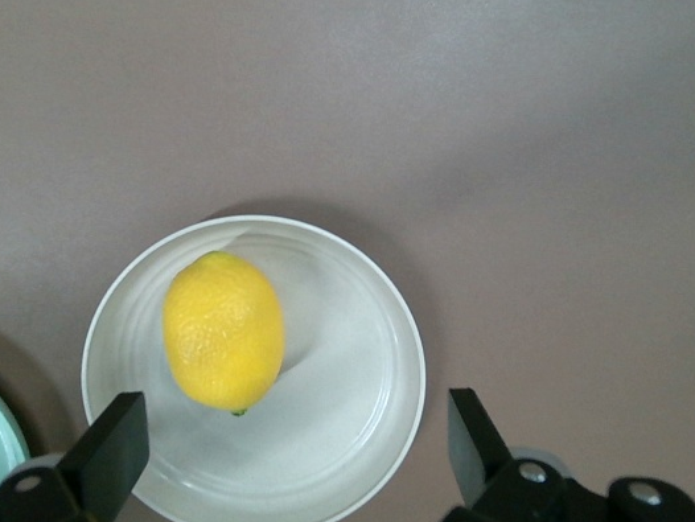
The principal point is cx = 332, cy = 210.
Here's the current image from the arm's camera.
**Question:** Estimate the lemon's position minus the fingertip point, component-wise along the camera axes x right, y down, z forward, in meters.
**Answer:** -0.044, -0.009, 0.088

